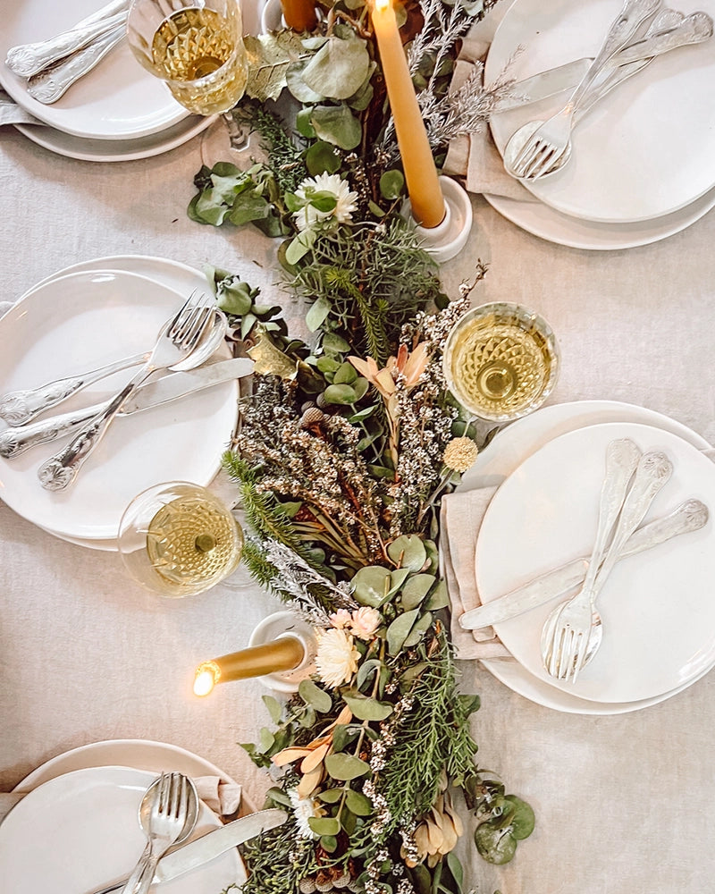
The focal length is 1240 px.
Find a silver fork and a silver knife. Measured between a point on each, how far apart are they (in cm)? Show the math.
Silver fork: pixel (584, 601), depth ≈ 105.0 cm
Silver knife: pixel (579, 566), depth ≈ 105.6 cm
Offset across the image ≈ 2.9 cm
Depth offset = 105.6 - 105.0 = 0.6 cm
Straight-line distance = √(offset across the image² + depth offset²) = √(2.9² + 0.6²) = 3.0 cm
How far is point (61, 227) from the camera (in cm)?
118.6
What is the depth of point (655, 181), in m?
1.082
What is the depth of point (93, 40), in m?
1.138
